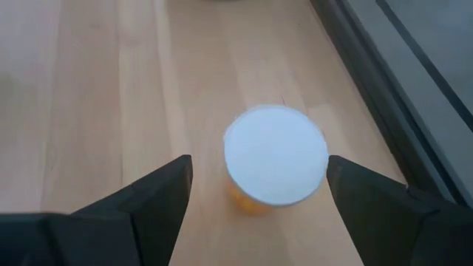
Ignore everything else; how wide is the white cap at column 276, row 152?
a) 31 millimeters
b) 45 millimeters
b) 45 millimeters
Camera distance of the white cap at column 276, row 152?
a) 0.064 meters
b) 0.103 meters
b) 0.103 meters
